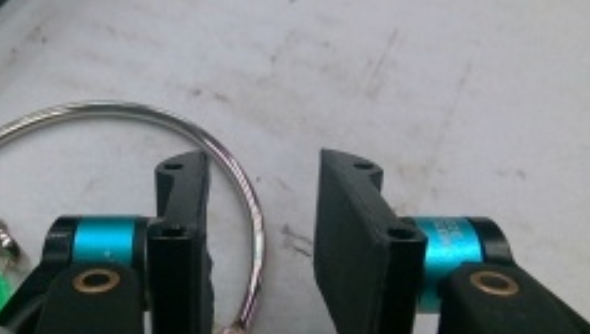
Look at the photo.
[request] How far back from the lens is the spot at (245, 290)? Tell me briefly.
[reply] Approximately 12.1 centimetres.
[request] what depth is the spot at (581, 153) at
Tell me briefly.
[reply] About 15.2 centimetres from the camera.
[request] Compute the depth of the spot at (362, 143) in camera coordinates. Tell me briefly.
[reply] Close to 14.6 centimetres.
